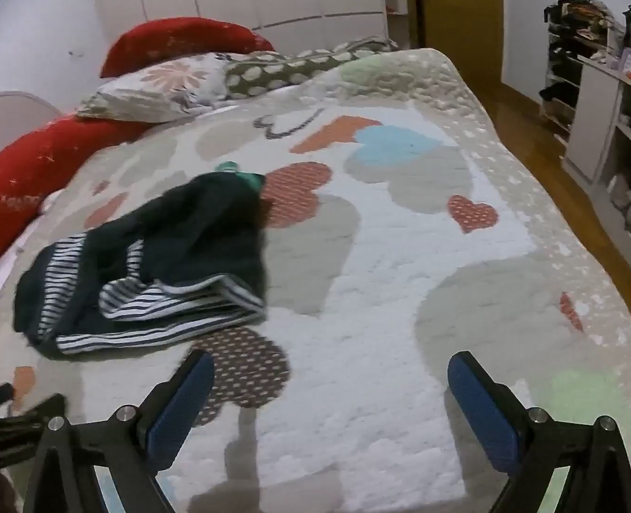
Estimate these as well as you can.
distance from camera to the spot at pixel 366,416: 0.126 meters
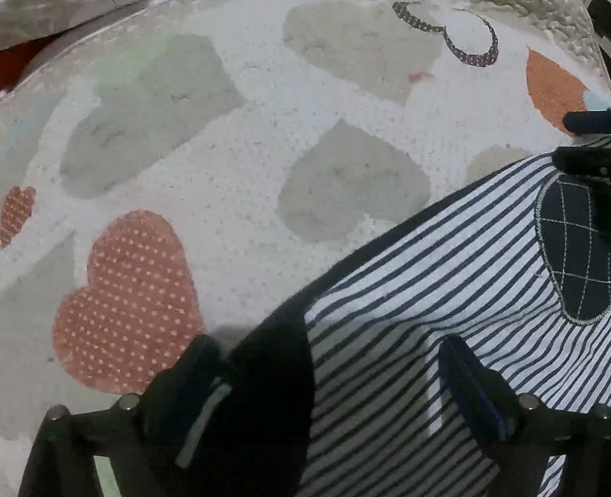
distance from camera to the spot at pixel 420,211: 0.125 meters
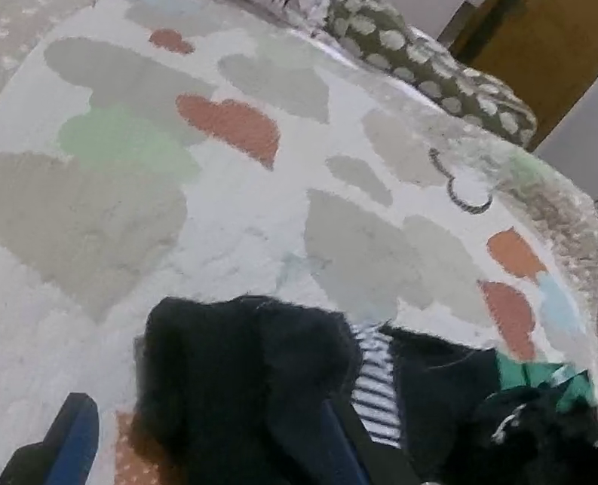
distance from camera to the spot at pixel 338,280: 0.301 meters
